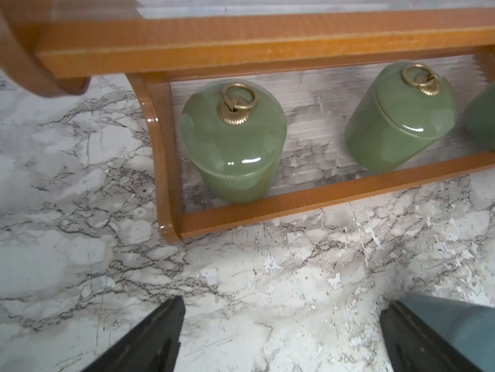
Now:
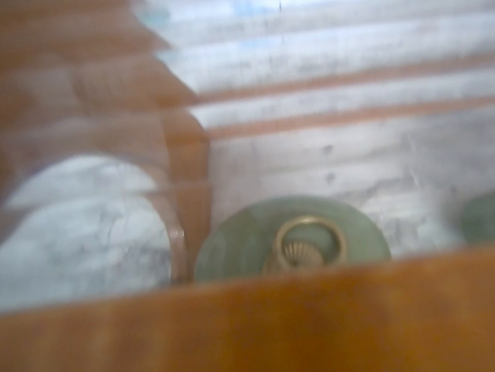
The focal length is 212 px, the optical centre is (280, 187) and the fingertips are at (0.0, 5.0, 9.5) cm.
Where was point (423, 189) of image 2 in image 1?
[325, 114]
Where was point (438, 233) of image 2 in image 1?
[338, 155]
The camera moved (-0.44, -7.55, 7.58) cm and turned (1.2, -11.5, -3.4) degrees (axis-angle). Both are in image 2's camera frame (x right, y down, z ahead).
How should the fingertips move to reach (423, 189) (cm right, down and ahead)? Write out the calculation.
Match in image 1: (325, 114)
Lens distortion: small, but non-square pixels can throw off triangulation
Estimated depth ≈ 17.7 cm
Right of the camera = (x - centre x) * depth / focal length = (423 - 280) * 17.7 / 212 = 11.9 cm
Down from the camera = (y - centre y) * depth / focal length = (189 - 187) * 17.7 / 212 = 0.2 cm
From the fingertips = (right, down, depth) - fingertips = (11.9, 0.2, 17.7) - (0.0, 5.0, 9.5) = (11.9, -4.8, 8.2) cm
Between the fingers? no
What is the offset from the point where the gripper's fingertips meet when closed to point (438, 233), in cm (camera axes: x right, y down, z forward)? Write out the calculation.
Match in image 1: (338, 155)
Lens distortion: small, but non-square pixels can throw off triangulation
Estimated depth ≈ 16.6 cm
Right of the camera ≈ 12.3 cm
Down from the camera ≈ 3.3 cm
From the fingertips = (right, down, depth) - fingertips = (12.3, 3.3, 16.6) - (0.0, 5.0, 9.5) = (12.3, -1.7, 7.1) cm
Between the fingers? no
